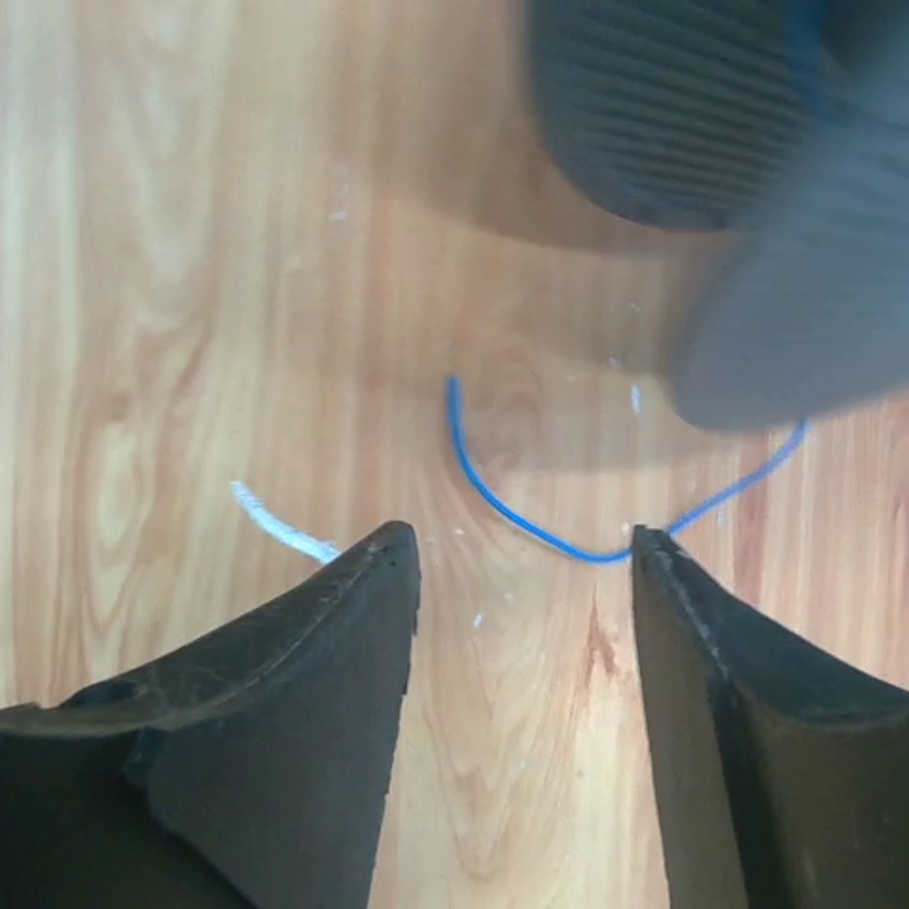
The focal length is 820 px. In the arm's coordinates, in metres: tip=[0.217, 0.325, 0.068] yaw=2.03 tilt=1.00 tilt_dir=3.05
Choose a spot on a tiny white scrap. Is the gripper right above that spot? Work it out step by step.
Tiny white scrap: at (273, 525)
Spot straight below the gripper: (380, 510)
Offset right in the picture: about -0.026 m
Offset up in the picture: about -0.001 m
Picture right, in the arm's axes = (cos(yaw), sin(yaw)) = (cos(2.03), sin(2.03)) = (-0.443, 0.896)
Picture up, in the arm's axes = (-sin(yaw), cos(yaw)) = (-0.896, -0.443)
Move = offset right * picture right + offset up * picture up = -0.026 * (-0.443, 0.896) + (-0.001) * (-0.896, -0.443) = (0.012, -0.023) m
Target = tip + move = (0.217, 0.325) + (0.012, -0.023) = (0.229, 0.302) m
Length of the move = sqrt(0.012^2 + (-0.023)^2) = 0.026 m
Lined up (within 0.02 m)? 0.026 >= 0.02, so no
